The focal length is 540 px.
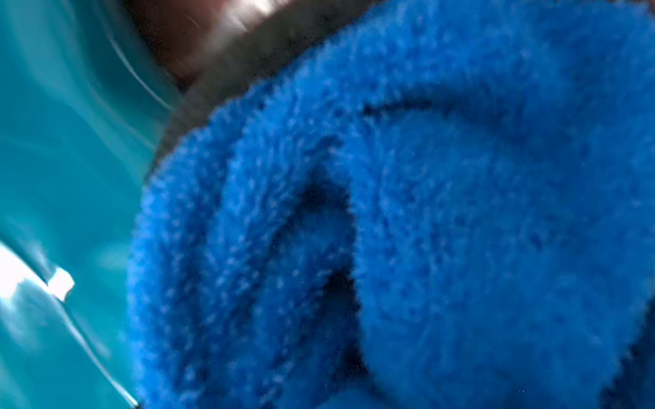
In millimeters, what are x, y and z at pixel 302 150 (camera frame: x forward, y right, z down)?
(72, -3, -7)

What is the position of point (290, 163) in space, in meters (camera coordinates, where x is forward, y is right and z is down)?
(0.072, -0.004, -0.005)

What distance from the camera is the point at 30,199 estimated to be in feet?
0.583

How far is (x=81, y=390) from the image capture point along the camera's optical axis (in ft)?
0.702

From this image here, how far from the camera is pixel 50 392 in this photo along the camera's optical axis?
21.8cm

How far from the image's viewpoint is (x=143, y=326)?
77 millimetres

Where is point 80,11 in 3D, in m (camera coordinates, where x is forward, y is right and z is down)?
(0.167, -0.069, -0.053)

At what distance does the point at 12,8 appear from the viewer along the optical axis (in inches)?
6.36

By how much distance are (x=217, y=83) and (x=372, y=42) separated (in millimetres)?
22

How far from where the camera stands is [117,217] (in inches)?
6.98

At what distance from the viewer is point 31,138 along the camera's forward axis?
17.2 cm

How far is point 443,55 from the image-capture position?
6.8cm

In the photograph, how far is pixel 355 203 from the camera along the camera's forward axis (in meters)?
0.068
